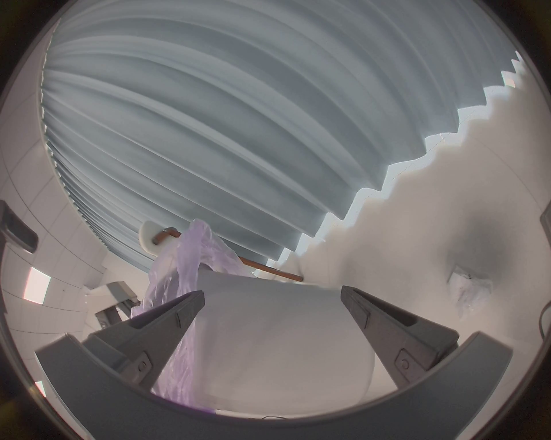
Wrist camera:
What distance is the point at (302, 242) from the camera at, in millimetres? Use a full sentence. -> The point at (302, 242) is at a depth of 890mm.
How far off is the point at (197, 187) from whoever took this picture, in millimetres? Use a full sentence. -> The distance from the camera to the point at (197, 187) is 676mm.
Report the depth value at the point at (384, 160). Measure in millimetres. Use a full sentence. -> The camera depth at the point at (384, 160) is 480mm.
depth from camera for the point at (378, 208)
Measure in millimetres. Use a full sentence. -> The distance from the camera to the point at (378, 208) is 520mm.
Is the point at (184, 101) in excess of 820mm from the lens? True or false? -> false
